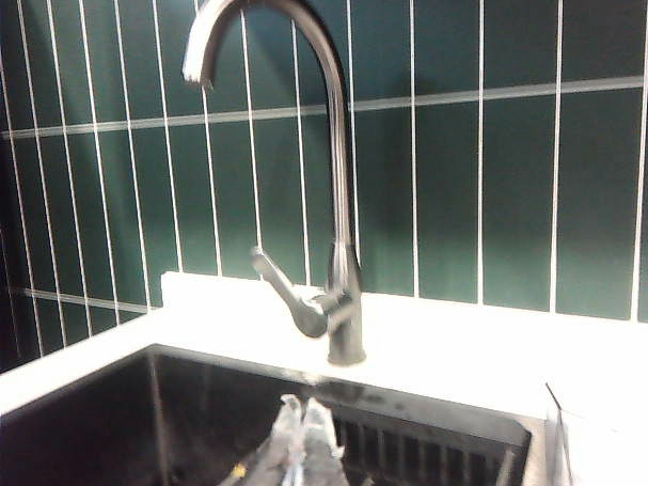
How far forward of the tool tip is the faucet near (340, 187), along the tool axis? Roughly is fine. 16 inches
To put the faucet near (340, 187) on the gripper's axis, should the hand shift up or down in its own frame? down
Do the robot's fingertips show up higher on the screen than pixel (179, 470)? yes
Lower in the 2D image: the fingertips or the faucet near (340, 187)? the fingertips
